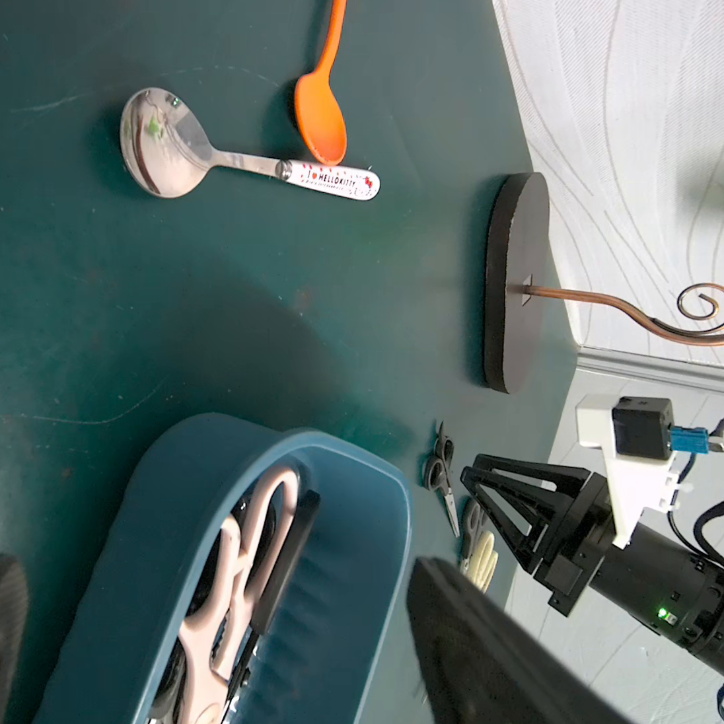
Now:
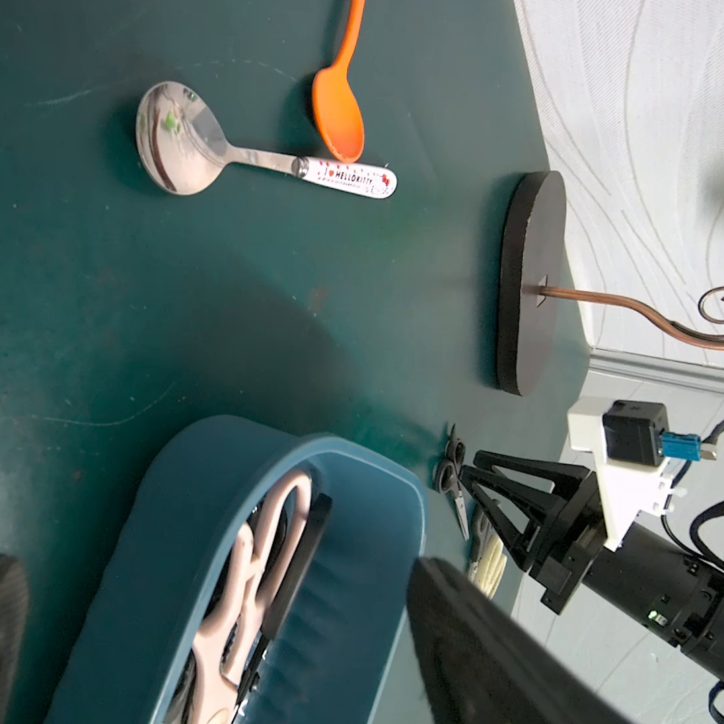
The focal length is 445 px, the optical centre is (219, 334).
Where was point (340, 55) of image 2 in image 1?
[322, 62]
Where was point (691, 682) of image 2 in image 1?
[681, 675]
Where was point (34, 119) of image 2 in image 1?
[21, 125]
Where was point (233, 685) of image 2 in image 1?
[223, 680]
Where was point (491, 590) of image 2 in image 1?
[483, 587]
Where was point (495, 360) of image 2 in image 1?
[482, 358]
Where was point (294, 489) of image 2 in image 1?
[281, 485]
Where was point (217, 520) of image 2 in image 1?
[200, 514]
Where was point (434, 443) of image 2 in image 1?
[423, 441]
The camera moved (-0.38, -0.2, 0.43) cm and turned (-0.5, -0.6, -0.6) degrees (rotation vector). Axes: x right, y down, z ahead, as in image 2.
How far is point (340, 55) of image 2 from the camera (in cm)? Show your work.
Match in image 1: (322, 62)
Lens distortion: small, but non-square pixels can throw off triangulation
Estimated depth ~ 22.1 cm
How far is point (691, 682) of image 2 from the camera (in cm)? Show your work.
Match in image 1: (681, 675)
Lens distortion: small, but non-square pixels can throw off triangulation
Estimated depth ~ 57.0 cm
